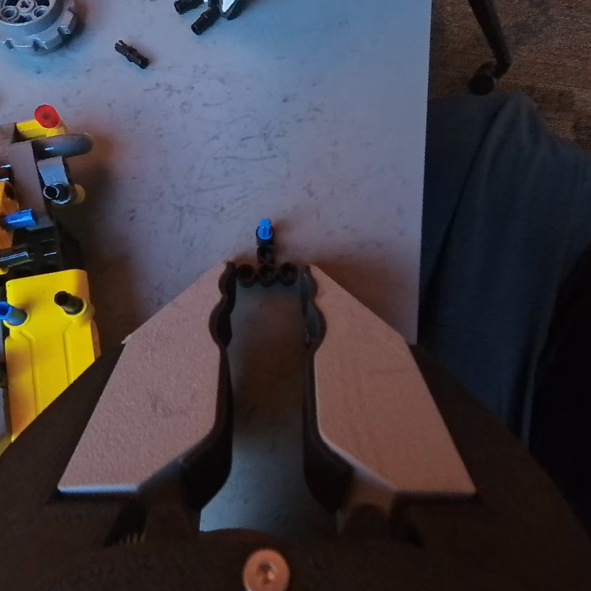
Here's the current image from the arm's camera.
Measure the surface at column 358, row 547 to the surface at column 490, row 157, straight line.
30.7 cm
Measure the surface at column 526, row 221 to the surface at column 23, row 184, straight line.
28.9 cm
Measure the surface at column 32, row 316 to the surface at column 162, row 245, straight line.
5.6 cm
